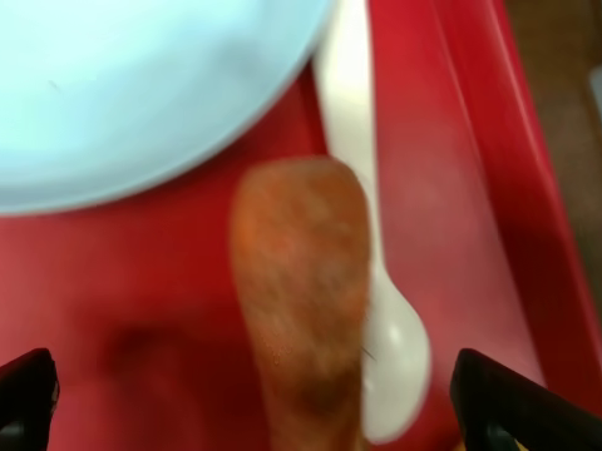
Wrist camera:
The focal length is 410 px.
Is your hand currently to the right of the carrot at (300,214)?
no

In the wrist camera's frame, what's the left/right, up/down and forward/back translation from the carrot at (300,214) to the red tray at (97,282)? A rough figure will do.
0.06 m left, 0.02 m down, 0.02 m forward

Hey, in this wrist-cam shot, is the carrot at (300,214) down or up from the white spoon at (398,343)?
up

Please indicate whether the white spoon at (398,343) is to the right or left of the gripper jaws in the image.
right

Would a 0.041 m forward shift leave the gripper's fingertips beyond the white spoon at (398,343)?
yes

